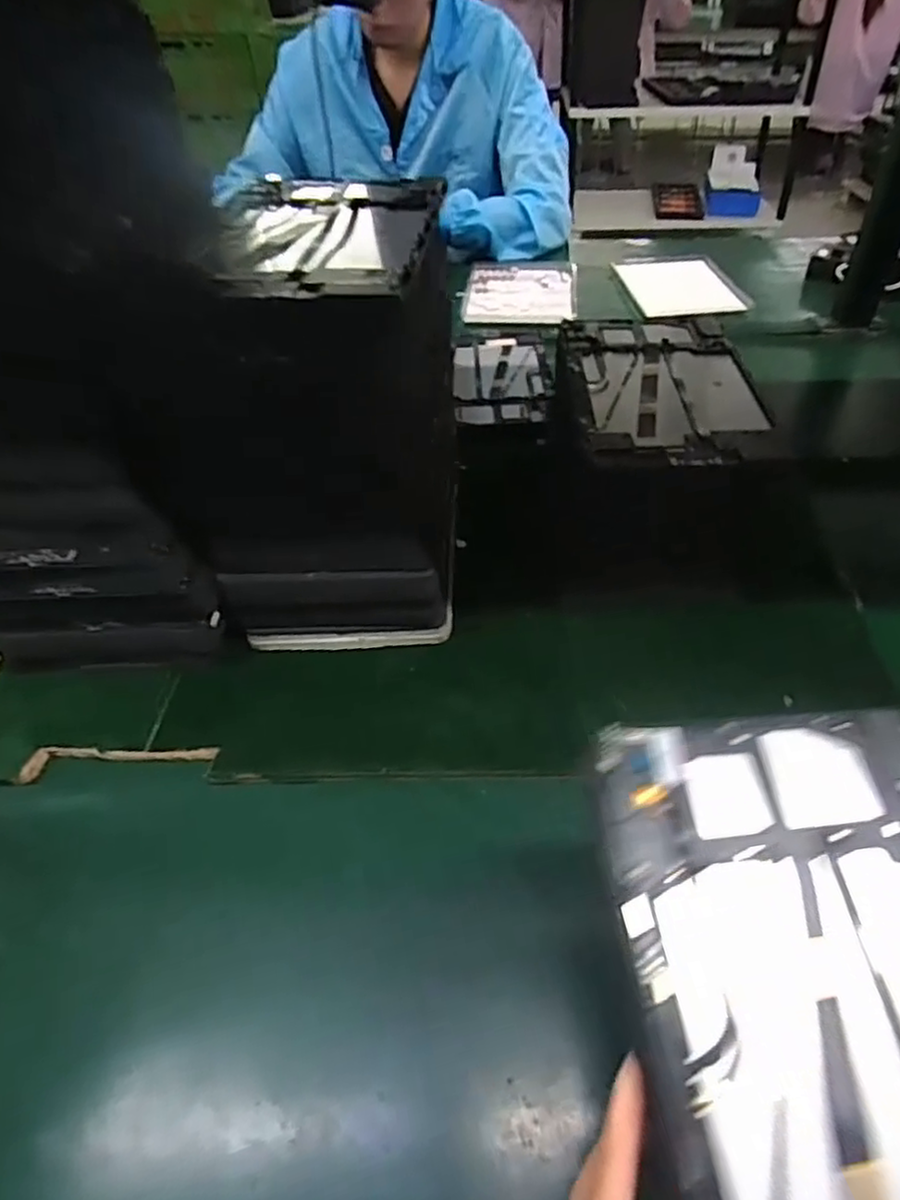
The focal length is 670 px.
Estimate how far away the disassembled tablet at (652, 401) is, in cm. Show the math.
Edge pixels: (560, 400), (762, 401)
True size ≈ 16.4 cm
Size in the image = √((762 − 560)² + (401 − 400)²) = 202 px
Distance from the camera = focal length × true size / size in the image = 670 × 16.4 / 202 = 54.4 cm
